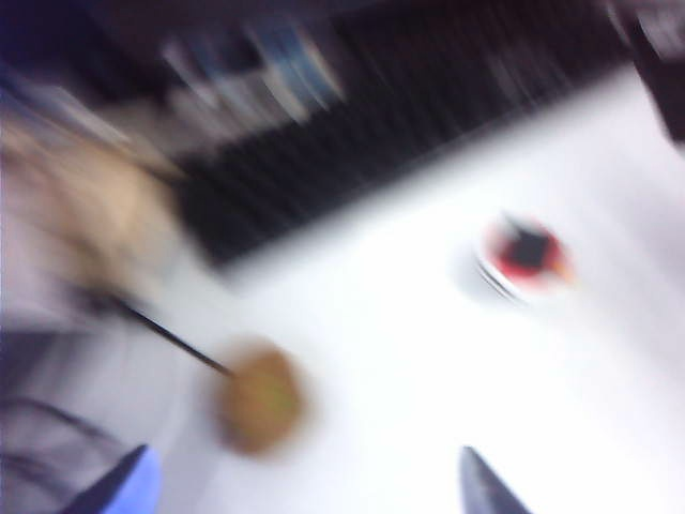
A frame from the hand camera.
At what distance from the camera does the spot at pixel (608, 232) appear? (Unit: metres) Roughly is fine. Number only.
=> 0.40
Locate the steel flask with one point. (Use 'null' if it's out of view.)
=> null
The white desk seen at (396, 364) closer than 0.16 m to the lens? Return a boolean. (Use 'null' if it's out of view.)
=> False
